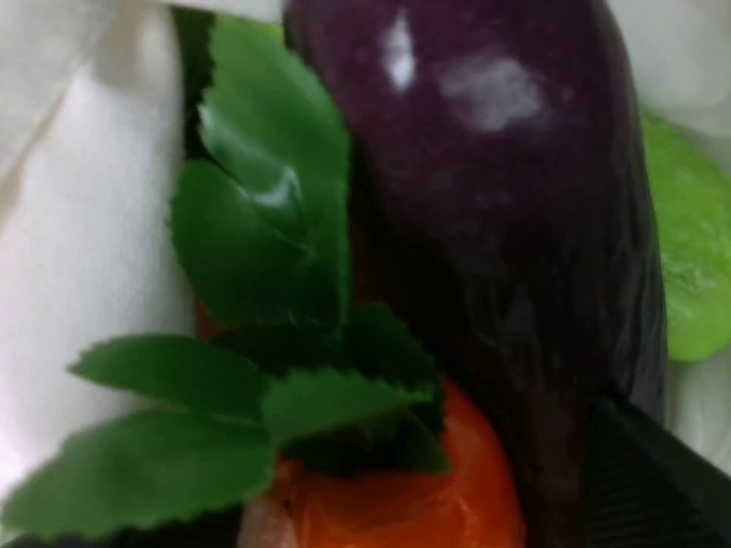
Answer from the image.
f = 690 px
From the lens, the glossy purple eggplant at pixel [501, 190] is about 97 millimeters away.
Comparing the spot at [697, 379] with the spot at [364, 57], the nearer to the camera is the spot at [364, 57].
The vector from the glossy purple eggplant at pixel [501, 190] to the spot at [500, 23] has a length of 22 millimeters.
